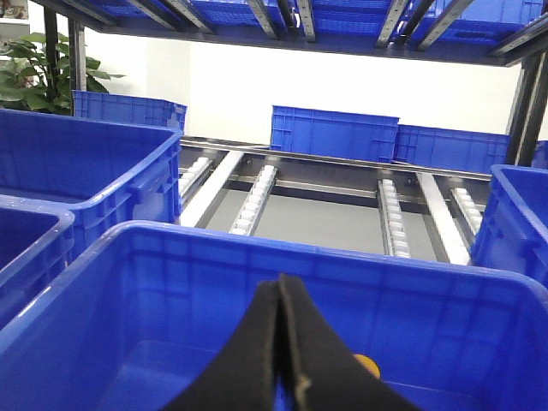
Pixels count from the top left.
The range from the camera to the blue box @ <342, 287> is 44 cm.
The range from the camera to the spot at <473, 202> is 105 cm.
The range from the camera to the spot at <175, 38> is 210 cm.
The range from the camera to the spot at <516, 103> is 188 cm.
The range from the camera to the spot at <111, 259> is 43 cm.
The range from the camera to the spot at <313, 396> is 6 cm.
